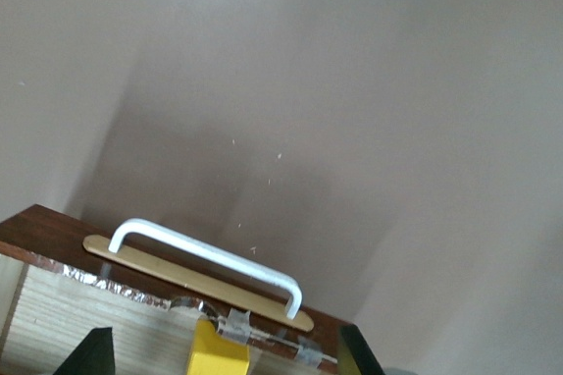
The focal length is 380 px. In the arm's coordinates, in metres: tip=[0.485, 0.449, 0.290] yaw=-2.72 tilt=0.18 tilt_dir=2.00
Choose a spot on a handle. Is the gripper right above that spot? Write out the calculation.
Handle: at (180, 241)
Going straight down, the gripper lands at: (238, 172)
Gap right in the image ~ -0.045 m
Gap up in the image ~ -0.019 m
Image right, in the arm's axes = (cos(yaw), sin(yaw)) = (cos(-2.72), sin(-2.72)) = (-0.912, -0.409)
Image up, in the arm's axes = (-sin(yaw), cos(yaw)) = (0.409, -0.912)
Move = gap right * image right + gap up * image up = -0.045 * (-0.912, -0.409) + (-0.019) * (0.409, -0.912) = (0.033, 0.036) m
Goal = tip + move = (0.485, 0.449) + (0.033, 0.036) = (0.518, 0.485) m
Length of the move = sqrt(0.033**2 + 0.036**2) = 0.049 m
Lined up (within 0.02 m)? 0.049 >= 0.02, so no
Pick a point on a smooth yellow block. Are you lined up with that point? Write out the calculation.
Smooth yellow block: at (220, 360)
Going straight down, the gripper lands at: (238, 172)
Gap right in the image ~ -0.016 m
Gap up in the image ~ -0.118 m
Image right, in the arm's axes = (cos(yaw), sin(yaw)) = (cos(-2.72), sin(-2.72)) = (-0.912, -0.409)
Image up, in the arm's axes = (-sin(yaw), cos(yaw)) = (0.409, -0.912)
Move = gap right * image right + gap up * image up = -0.016 * (-0.912, -0.409) + (-0.118) * (0.409, -0.912) = (-0.034, 0.114) m
Goal = tip + move = (0.485, 0.449) + (-0.034, 0.114) = (0.451, 0.563) m
Length of the move = sqrt((-0.034)**2 + 0.114**2) = 0.119 m
Lined up (within 0.02 m)? 0.119 >= 0.02, so no
